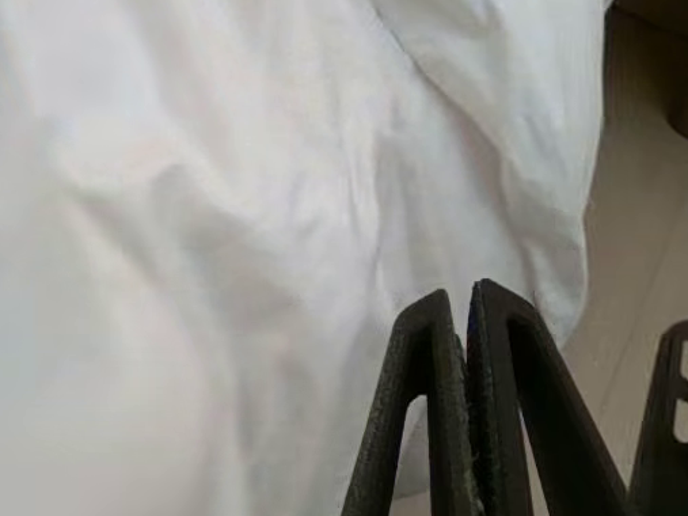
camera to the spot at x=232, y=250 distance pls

38.3 cm

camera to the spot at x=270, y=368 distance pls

39.1 cm

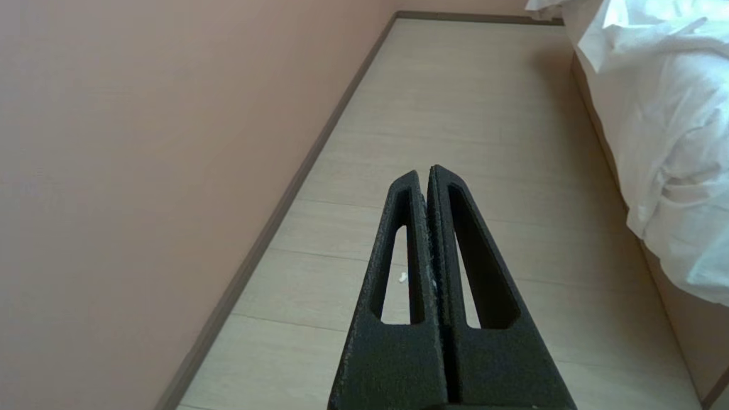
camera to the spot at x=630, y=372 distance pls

78.6 cm

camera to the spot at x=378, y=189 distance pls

122.9 cm

